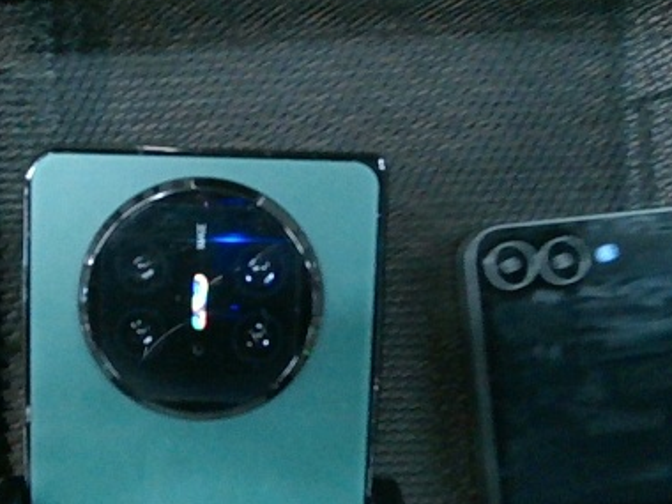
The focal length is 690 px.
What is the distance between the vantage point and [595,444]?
0.597 feet

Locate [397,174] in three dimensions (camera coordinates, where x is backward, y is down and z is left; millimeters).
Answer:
(-314, -35, -26)

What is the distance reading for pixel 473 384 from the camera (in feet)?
0.602

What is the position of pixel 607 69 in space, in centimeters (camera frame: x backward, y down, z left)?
(-32.6, -8.2, -12.1)

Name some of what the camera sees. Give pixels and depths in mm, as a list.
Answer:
- green phone (200,503): 140 mm
- small black phone (623,370): 182 mm

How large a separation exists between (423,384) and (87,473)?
0.198 m

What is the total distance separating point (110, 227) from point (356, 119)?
0.196 metres

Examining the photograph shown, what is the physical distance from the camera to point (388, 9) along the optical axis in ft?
1.029

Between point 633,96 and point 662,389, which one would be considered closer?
point 662,389

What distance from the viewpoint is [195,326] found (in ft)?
0.441

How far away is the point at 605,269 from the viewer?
0.182 meters

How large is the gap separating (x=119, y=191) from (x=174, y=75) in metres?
0.185

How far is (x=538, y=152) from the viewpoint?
1.053 ft

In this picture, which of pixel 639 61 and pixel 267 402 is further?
pixel 639 61

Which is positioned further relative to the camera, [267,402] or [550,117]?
[550,117]

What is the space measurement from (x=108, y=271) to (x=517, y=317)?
10.3 centimetres

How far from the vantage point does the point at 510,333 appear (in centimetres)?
18.0

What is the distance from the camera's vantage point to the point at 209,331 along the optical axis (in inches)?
5.31
